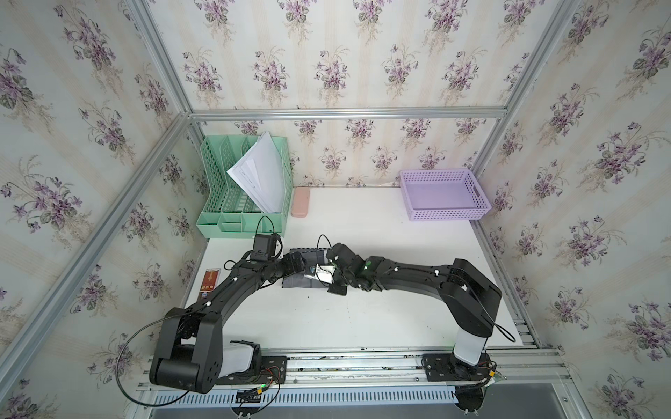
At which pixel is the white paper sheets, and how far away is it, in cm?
(260, 171), 96.6 cm
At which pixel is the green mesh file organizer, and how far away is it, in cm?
(229, 211), 109.1 cm
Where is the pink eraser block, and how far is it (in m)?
(300, 199), 1.181 m
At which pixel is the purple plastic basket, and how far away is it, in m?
(452, 193), 1.198 m
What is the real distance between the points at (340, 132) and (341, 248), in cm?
57.2
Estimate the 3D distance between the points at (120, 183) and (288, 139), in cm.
59.1
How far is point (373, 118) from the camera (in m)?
1.028
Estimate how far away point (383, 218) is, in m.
1.114
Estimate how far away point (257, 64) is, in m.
0.859
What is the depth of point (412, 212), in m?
1.055
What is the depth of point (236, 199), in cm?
116.5
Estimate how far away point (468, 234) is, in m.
1.081
